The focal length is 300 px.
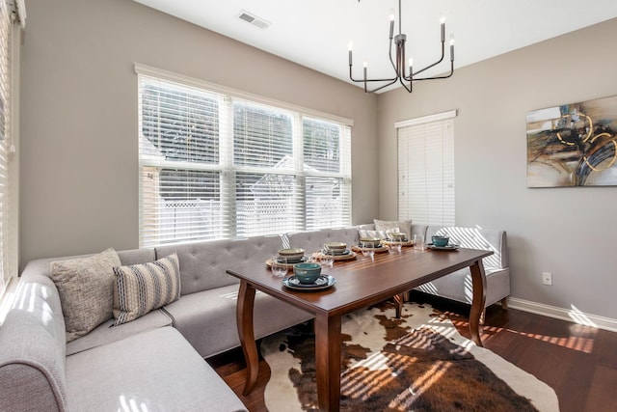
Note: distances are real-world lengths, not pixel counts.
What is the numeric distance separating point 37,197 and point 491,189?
13.9 feet

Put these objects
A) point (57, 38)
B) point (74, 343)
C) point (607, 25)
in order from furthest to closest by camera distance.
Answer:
1. point (607, 25)
2. point (57, 38)
3. point (74, 343)

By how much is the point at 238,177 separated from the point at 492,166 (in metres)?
2.87

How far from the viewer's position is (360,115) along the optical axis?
14.1ft

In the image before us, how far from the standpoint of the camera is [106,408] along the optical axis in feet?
3.44

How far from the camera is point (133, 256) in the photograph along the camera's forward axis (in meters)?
2.21

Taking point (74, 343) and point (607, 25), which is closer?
point (74, 343)

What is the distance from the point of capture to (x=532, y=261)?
3.16 m

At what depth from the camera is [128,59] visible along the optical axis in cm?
241

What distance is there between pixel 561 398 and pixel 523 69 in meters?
3.08

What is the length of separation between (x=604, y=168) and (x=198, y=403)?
366cm

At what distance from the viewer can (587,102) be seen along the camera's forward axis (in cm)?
279

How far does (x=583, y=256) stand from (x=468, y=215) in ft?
3.62

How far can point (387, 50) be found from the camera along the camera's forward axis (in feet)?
10.7

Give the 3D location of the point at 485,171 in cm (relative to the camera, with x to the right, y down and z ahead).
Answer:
(208, -41, 347)

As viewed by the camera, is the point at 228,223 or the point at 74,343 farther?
the point at 228,223

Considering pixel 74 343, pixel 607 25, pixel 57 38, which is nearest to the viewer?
pixel 74 343

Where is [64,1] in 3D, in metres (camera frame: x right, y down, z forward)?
(-1.79, -1.50, 2.16)

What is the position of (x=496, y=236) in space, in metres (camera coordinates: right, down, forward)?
(2.02, 0.33, 3.18)

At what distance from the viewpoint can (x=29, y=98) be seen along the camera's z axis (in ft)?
6.66

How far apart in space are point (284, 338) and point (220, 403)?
4.99ft

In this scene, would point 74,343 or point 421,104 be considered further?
point 421,104

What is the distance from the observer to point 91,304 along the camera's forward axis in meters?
1.72
